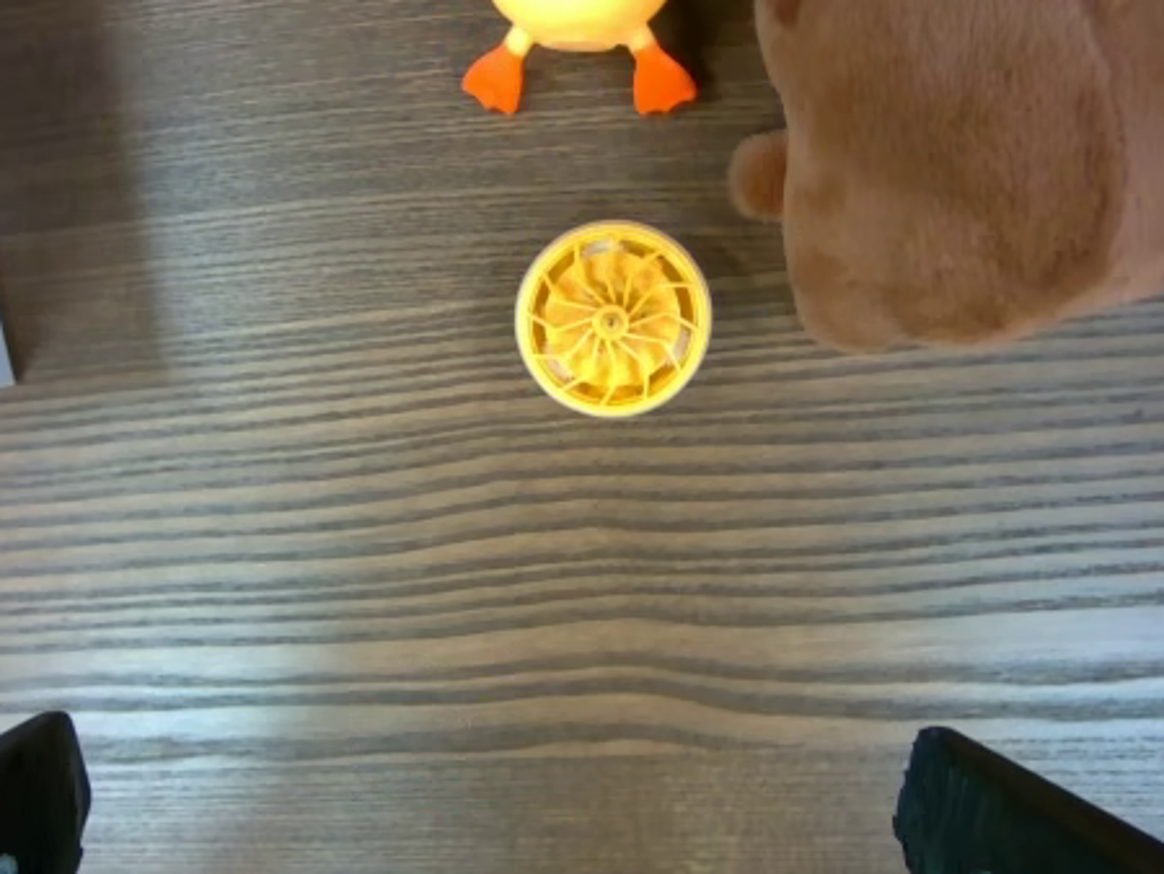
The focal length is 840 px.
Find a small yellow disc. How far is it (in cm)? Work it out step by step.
Position in the image: (614, 293)
Edges: (518, 320), (712, 320)
Size in pixels = 712 - 518 = 194 px
True size ≈ 5.0 cm
Depth = focal length × true size / size in pixels = 840 × 5.0 / 194 = 21.6 cm
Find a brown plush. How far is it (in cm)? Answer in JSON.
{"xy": [1007, 171], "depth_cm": 15.5}
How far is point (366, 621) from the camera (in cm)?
27.3
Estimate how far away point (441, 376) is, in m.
0.254
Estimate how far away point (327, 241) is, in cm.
25.0
